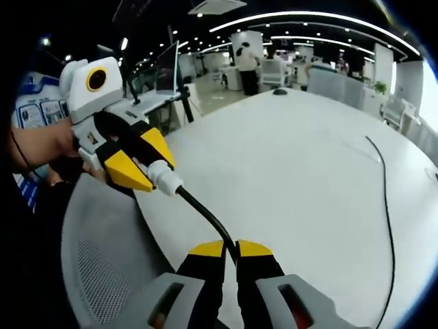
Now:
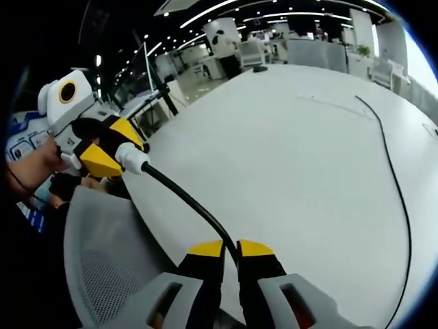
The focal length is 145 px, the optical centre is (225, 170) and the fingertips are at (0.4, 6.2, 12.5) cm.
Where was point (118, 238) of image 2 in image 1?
[119, 235]
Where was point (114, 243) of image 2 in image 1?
[114, 240]
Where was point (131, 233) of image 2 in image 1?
[131, 231]
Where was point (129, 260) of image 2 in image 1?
[128, 258]
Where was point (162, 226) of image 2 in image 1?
[163, 228]
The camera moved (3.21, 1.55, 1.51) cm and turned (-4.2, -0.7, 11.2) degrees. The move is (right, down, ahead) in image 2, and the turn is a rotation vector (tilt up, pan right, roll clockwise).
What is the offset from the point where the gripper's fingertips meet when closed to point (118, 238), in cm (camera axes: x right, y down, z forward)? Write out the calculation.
Match in image 1: (119, 235)
Lens distortion: too large to triangulate
Depth ≈ 20.9 cm
Right of the camera ≈ -21.6 cm
Down from the camera ≈ 13.6 cm
Offset = (right, down, depth) − fingertips = (-21.6, 13.6, 20.9) − (0.4, 6.2, 12.5) = (-22.0, 7.4, 8.4) cm
Between the fingers? no
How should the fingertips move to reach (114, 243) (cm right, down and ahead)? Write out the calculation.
Match in image 1: (114, 240)
Lens distortion: too large to triangulate
Depth ≈ 19.1 cm
Right of the camera ≈ -21.5 cm
Down from the camera ≈ 14.1 cm
Offset = (right, down, depth) − fingertips = (-21.5, 14.1, 19.1) − (0.4, 6.2, 12.5) = (-21.9, 7.9, 6.6) cm
Between the fingers? no
